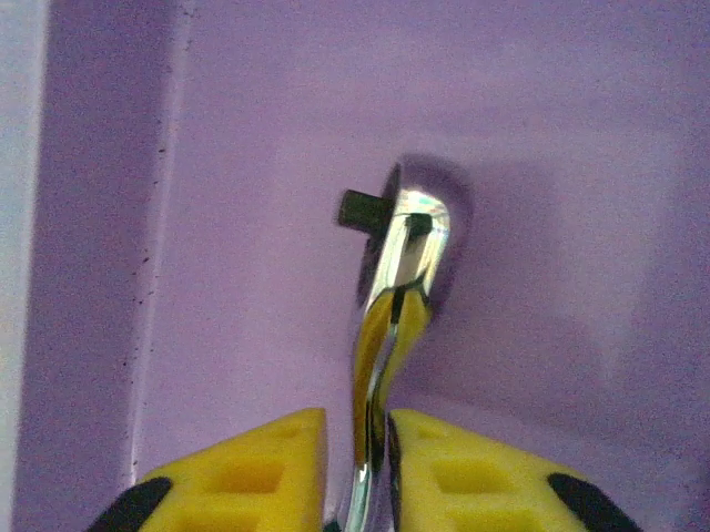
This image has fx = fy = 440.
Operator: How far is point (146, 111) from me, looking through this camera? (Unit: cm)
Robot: 12.0 centimetres
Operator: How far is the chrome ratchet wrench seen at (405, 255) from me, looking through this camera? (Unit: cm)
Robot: 7.7 centimetres
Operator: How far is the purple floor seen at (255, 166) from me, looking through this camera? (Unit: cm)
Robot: 11.3 centimetres
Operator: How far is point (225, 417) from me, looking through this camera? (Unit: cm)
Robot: 12.3 centimetres
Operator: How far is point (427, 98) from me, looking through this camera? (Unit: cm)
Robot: 9.9 centimetres
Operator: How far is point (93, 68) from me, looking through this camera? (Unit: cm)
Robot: 12.2 centimetres
